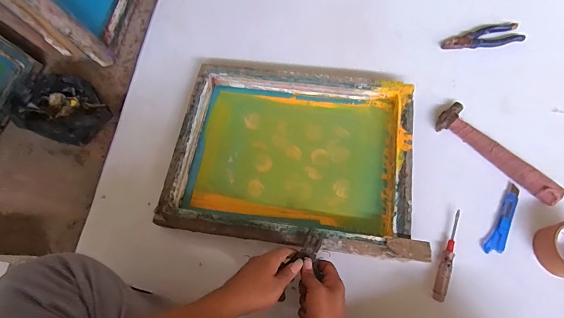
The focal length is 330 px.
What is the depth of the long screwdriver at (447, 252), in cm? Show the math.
Edges: (459, 209), (437, 301)
Real size parallel to the image plane: about 17.4 cm
Apparent size = sqrt((459 - 437)^2 + (301 - 209)^2) = 95 px
Distance from the camera = focal length * real size / apparent size = 330 * 17.4 / 95 = 60.4 cm
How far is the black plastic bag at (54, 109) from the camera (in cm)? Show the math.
Edges: (10, 114), (112, 114)
Real size parallel to the image plane: about 22.1 cm
Apparent size = 112 - 10 = 102 px
Distance from the camera = focal length * real size / apparent size = 330 * 22.1 / 102 = 71.5 cm
